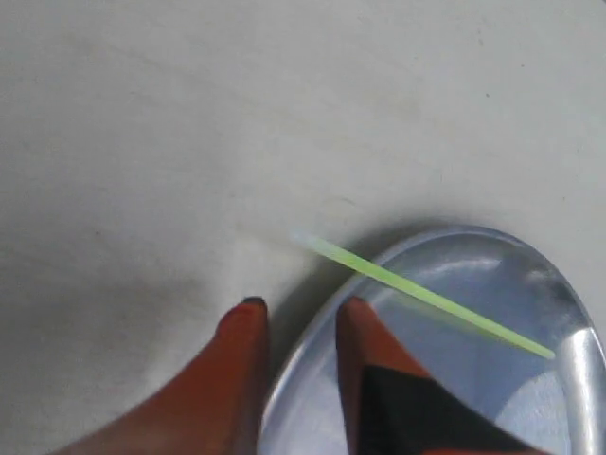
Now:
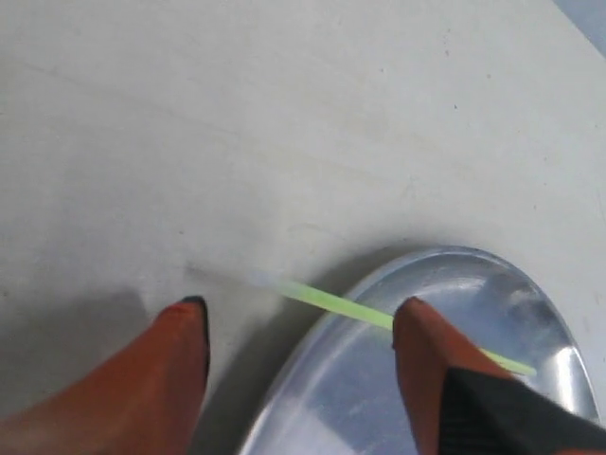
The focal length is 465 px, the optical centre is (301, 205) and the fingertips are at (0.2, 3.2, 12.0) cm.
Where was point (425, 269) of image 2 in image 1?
[447, 245]
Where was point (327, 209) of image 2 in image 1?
[359, 185]
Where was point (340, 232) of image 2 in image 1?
[370, 206]
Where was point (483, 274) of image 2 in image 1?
[503, 254]
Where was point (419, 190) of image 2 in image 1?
[448, 173]
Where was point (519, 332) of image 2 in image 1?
[536, 309]
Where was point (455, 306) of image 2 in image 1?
[475, 280]
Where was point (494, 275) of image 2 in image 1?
[513, 255]
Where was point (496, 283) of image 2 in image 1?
[515, 263]
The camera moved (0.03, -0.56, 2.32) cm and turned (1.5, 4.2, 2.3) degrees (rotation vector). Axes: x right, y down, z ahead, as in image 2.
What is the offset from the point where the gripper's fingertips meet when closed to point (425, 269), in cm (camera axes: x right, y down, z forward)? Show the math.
Same point in image 1: (447, 245)
Lens distortion: small
Without the rotation = (447, 245) rotated by (-1.5, -4.2, -2.3) degrees = (412, 251)
Shift in y = 251 - 269 = -18 px
Pixels from centre = 251 - 205 = 46 px
Depth = (focal length * move down - pixels from centre * move ahead) / shift = (465 * (-0.56) - 46 * 2.32) / (-18) = (-260.4 - 106.72) / (-18) = -367.12 / (-18) = 20.4 cm
Right of the camera = (x - centre x) * depth / focal length = (425 - 301) * 20.4 / 465 = 5.4 cm
Down from the camera = (y - centre y) * depth / focal length = (269 - 205) * 20.4 / 465 = 2.8 cm
From the fingertips = (right, down, depth) - fingertips = (5.4, 2.8, 20.4) - (0.2, 3.2, 12.0) = (5.2, -0.4, 8.4) cm
Between the fingers? no
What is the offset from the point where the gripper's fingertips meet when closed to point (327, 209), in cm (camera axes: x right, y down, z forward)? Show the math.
Same point in image 1: (359, 185)
Lens distortion: small
Without the rotation = (359, 185) rotated by (-1.5, -4.2, -2.3) degrees = (324, 196)
Shift in y = 196 - 209 = -13 px
Pixels from centre = 196 - 205 = -9 px
Depth = (focal length * move down - pixels from centre * move ahead) / shift = (465 * (-0.56) - (-9) * 2.32) / (-13) = (-260.4 - (-20.88)) / (-13) = -239.52 / (-13) = 18.4 cm
Right of the camera = (x - centre x) * depth / focal length = (327 - 301) * 18.4 / 465 = 1.0 cm
Down from the camera = (y - centre y) * depth / focal length = (209 - 205) * 18.4 / 465 = 0.2 cm
From the fingertips = (right, down, depth) - fingertips = (1.0, 0.2, 18.4) - (0.2, 3.2, 12.0) = (0.8, -3.0, 6.4) cm
Between the fingers? no
